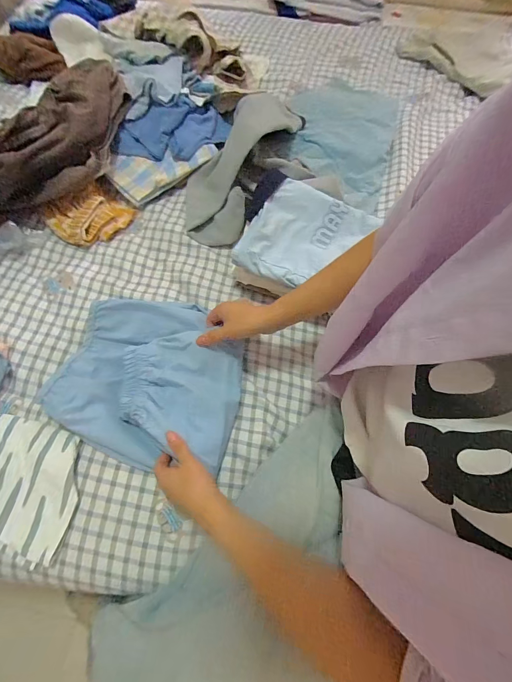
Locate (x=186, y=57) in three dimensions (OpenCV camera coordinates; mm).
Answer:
(-142, -581, 645)

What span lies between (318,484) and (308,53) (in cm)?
99.9

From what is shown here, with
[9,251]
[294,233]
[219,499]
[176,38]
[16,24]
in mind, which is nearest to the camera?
[219,499]

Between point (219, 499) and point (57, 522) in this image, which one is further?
point (57, 522)

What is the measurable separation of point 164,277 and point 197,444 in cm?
30.2

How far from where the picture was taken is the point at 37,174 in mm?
526

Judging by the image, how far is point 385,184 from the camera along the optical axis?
616 mm

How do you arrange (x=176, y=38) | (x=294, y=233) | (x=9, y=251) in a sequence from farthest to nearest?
1. (x=176, y=38)
2. (x=9, y=251)
3. (x=294, y=233)

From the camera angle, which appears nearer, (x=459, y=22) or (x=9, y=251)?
(x=9, y=251)

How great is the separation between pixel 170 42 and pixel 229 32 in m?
0.309

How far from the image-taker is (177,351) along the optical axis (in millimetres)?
440

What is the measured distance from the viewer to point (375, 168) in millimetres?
623

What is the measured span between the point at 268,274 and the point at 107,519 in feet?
1.273

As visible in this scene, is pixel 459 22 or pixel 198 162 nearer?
pixel 198 162

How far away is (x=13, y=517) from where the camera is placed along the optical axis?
0.376 metres

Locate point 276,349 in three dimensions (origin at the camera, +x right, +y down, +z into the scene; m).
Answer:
(0.032, 0.014, 0.499)

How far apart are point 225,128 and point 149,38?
0.250 metres

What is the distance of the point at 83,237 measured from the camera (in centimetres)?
55.8

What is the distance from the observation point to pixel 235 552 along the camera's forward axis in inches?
11.21

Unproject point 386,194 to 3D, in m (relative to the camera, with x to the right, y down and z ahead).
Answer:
(0.253, -0.284, 0.610)

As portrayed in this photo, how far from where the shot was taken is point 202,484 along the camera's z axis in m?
0.326

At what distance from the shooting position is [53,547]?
37.1 centimetres

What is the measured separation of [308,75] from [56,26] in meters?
0.581
